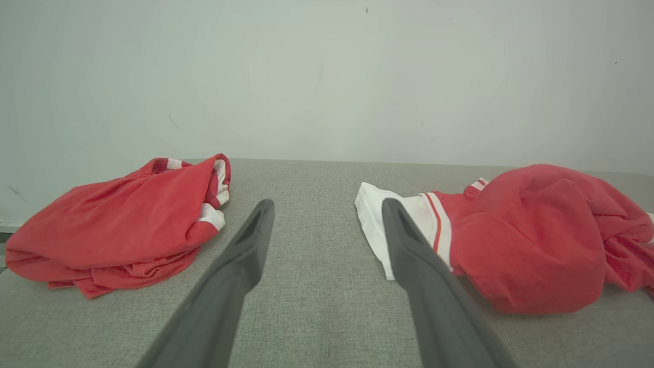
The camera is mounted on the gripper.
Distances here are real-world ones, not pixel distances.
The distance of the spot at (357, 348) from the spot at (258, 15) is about 57 cm.
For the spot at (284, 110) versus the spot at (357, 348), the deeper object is the spot at (284, 110).
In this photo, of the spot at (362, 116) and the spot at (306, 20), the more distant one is the spot at (362, 116).
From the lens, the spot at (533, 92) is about 59 cm away.
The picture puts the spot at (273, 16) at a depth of 52 cm.
